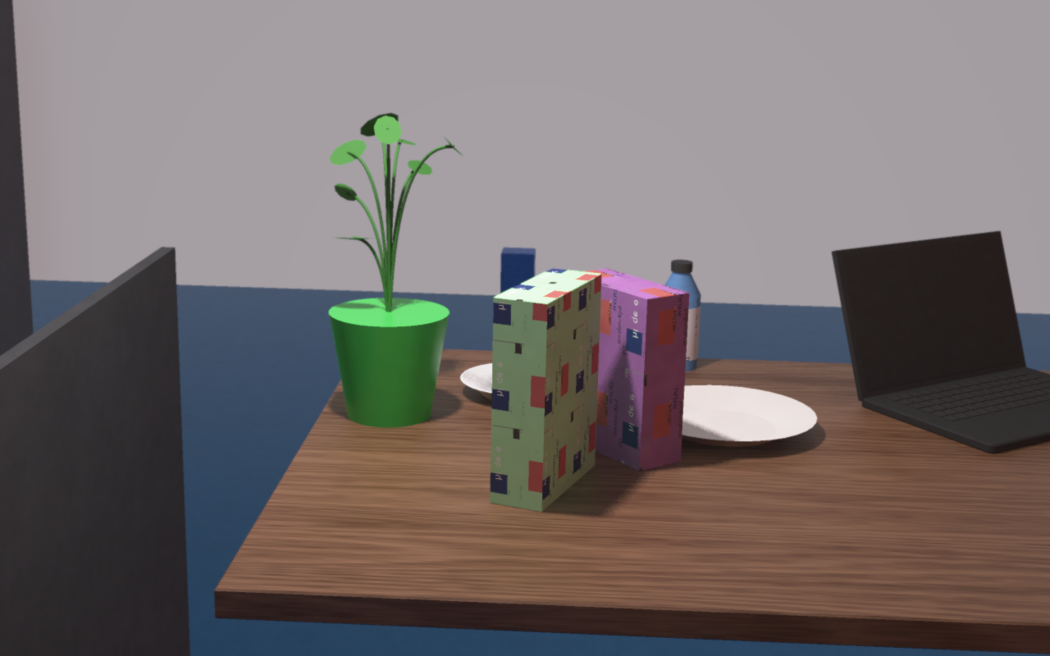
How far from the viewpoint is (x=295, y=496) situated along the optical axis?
61.08 inches

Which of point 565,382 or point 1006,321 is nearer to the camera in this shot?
point 565,382

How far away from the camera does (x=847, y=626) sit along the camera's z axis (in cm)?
130.4

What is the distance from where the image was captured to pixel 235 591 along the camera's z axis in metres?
1.325

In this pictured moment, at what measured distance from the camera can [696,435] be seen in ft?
5.792

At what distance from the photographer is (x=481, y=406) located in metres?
1.873

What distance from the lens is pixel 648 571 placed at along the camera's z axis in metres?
1.385

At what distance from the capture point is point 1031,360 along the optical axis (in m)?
5.715

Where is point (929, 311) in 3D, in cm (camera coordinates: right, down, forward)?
(54.9, -2.3, 198.7)

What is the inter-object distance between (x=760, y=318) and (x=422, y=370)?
4.643m

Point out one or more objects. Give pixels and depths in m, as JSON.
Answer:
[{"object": "plate", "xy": [741, 416], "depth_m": 1.845}, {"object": "box", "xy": [544, 387], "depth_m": 1.490}]

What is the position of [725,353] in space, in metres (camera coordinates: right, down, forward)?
(0.780, 0.101, 5.704)

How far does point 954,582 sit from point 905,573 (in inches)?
1.79

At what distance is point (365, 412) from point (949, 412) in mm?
732

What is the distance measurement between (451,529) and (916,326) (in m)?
0.805

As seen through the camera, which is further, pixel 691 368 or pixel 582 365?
pixel 691 368

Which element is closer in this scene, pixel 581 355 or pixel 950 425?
pixel 581 355

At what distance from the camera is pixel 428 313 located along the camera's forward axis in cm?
179.3
